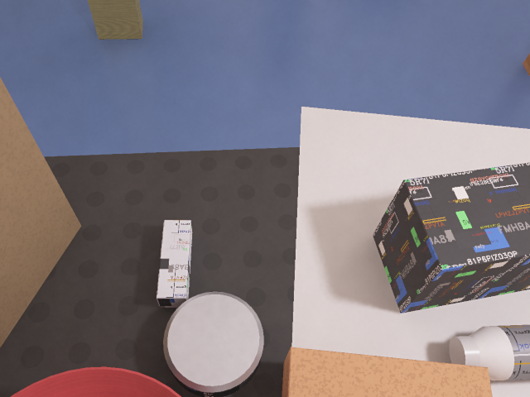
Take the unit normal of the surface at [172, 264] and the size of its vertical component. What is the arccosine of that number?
0°
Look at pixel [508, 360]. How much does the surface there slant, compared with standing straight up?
61°
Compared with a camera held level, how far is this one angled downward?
58°
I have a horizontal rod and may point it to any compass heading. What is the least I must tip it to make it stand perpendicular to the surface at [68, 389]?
32°
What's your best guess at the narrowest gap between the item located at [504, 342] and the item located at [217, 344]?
6.7 inches
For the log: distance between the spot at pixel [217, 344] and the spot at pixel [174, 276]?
3.0 inches
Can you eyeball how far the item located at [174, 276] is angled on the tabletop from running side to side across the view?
88°
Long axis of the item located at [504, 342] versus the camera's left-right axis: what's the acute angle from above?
3°
